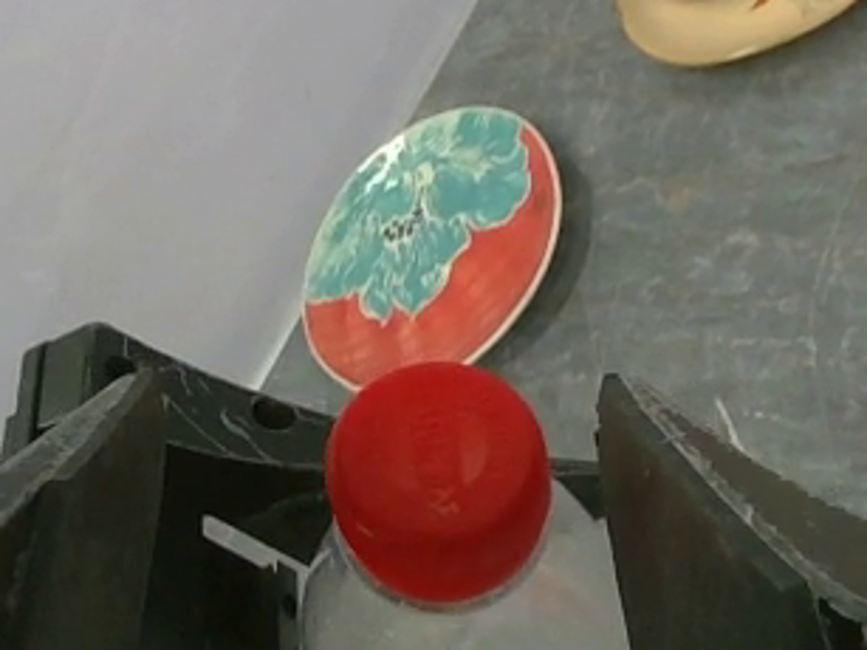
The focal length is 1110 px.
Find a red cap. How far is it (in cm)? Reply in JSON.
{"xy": [436, 453], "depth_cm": 15.4}
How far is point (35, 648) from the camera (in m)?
0.09
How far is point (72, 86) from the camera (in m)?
0.77
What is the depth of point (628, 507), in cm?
12.9
